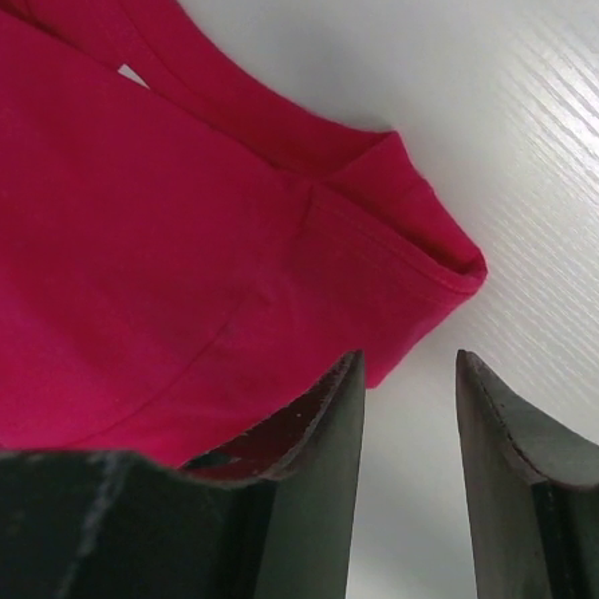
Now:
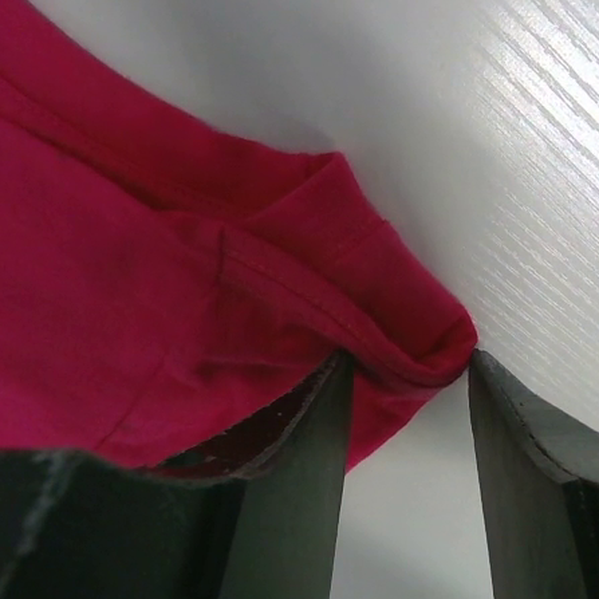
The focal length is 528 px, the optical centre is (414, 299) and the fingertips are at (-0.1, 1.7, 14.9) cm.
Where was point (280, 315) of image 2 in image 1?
[341, 249]
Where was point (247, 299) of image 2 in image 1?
[324, 237]
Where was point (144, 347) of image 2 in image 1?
[245, 269]
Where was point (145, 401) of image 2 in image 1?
[241, 310]
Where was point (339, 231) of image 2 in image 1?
[393, 187]
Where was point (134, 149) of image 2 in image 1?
[255, 127]
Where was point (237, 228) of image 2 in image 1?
[321, 184]
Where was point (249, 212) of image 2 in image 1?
[329, 172]
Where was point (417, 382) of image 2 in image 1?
[449, 289]
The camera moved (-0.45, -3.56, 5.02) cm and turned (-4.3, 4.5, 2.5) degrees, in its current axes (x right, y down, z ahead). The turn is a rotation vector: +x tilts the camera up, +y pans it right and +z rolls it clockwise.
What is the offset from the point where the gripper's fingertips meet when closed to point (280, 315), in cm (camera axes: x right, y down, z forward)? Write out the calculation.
Match in image 1: (341, 249)
Lens distortion: small
Without the rotation = (341, 249) rotated by (4.3, -4.5, -2.5) degrees = (294, 212)
Shift in y = 212 − 315 = -103 px
Pixels from centre = 212 − 299 = -87 px
Depth = (focal length × move down − pixels from centre × move ahead) / shift = (528 × (-3.56) − (-87) × 5.02) / (-103) = (-1879.68 − (-436.74)) / (-103) = -1442.94 / (-103) = 14.0 cm
Right of the camera = (x − centre x) × depth / focal length = (280 − 414) × 14.0 / 528 = -3.6 cm
Down from the camera = (y − centre y) × depth / focal length = (315 − 299) × 14.0 / 528 = 0.4 cm
Offset = (right, down, depth) − fingertips = (-3.6, 0.4, 14.0) − (-0.1, 1.7, 14.9) = (-3.5, -1.3, -0.9) cm
Is that point where the fingertips would close? maybe
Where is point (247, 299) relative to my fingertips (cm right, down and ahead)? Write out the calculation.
Match in image 1: (324, 237)
Lens distortion: small
Without the rotation = (324, 237) rotated by (4.3, -4.5, -2.5) degrees = (276, 200)
Shift in y = 200 − 299 = -99 px
Pixels from centre = 200 − 299 = -99 px
Depth = (focal length × move down − pixels from centre × move ahead) / shift = (528 × (-3.56) − (-99) × 5.02) / (-99) = (-1879.68 − (-496.98)) / (-99) = -1382.7 / (-99) = 14.0 cm
Right of the camera = (x − centre x) × depth / focal length = (247 − 414) × 14.0 / 528 = -4.4 cm
Down from the camera = (y − centre y) × depth / focal length = (299 − 299) × 14.0 / 528 = 0.0 cm
Offset = (right, down, depth) − fingertips = (-4.4, 0.0, 14.0) − (-0.1, 1.7, 14.9) = (-4.3, -1.7, -0.9) cm
Is that point where the fingertips would close? no
